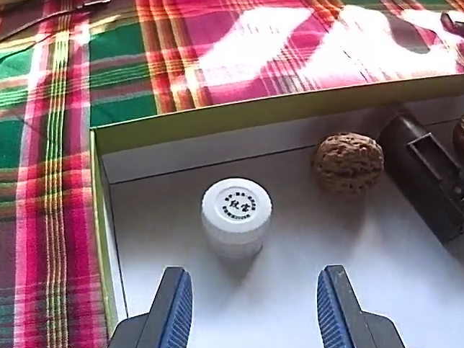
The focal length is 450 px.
Does a 0.07 metres opening suffice to grasp the walnut near <347, 162> across its width?
Options: Yes | No
=> Yes
Let me know the depth of the walnut near <347, 162>.
Options: 0.181 metres | 0.257 metres
=> 0.181 metres
